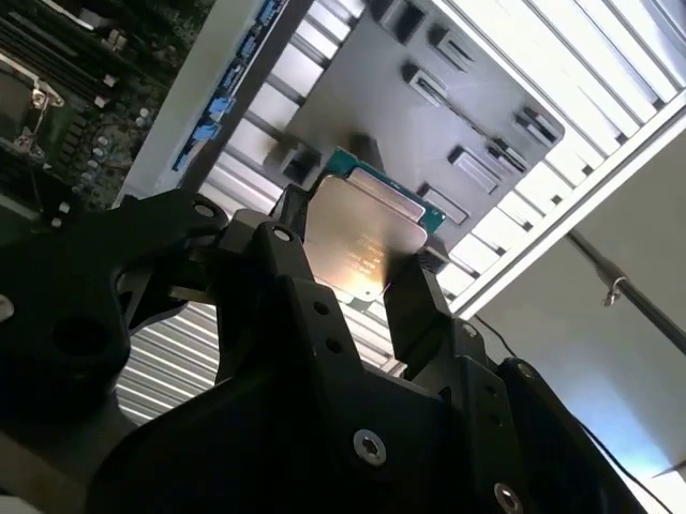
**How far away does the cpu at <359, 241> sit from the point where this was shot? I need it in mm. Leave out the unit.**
146

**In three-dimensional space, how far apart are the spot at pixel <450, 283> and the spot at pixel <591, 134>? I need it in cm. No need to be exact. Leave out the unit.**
21

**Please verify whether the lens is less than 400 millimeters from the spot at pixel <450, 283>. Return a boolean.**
false

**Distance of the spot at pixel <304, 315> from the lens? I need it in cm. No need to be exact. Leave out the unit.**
8

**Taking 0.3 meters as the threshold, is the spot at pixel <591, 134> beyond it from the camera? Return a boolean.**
true

